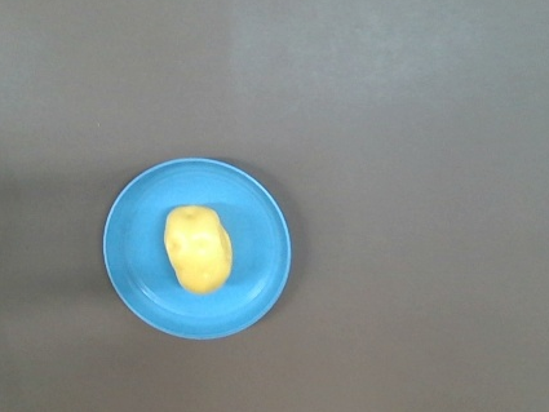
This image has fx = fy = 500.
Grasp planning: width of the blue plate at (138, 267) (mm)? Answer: About 195 mm.
